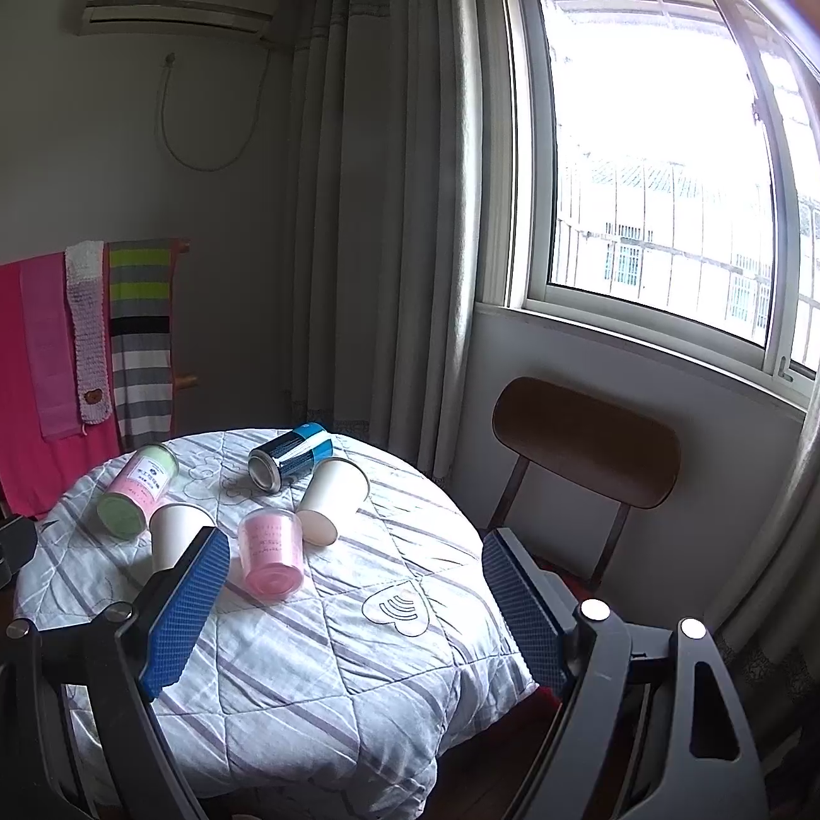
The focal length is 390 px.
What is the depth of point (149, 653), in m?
0.065
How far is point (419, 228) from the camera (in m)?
0.857
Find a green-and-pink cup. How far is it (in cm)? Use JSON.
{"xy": [137, 491], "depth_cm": 38.2}
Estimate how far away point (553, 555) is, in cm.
84.1
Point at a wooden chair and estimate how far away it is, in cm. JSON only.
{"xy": [584, 442], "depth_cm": 69.4}
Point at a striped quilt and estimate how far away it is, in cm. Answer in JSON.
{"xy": [336, 655], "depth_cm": 27.8}
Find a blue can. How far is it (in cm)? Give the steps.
Pixel: (290, 456)
Opposite edges: (252, 480), (324, 429)
Apparent size = √((324 − 252)² + (480 − 429)²) = 88 px
True size ≈ 12.3 cm
Distance = focal length × true size ÷ apparent size = 390 × 12.3 ÷ 88 = 54.5 cm
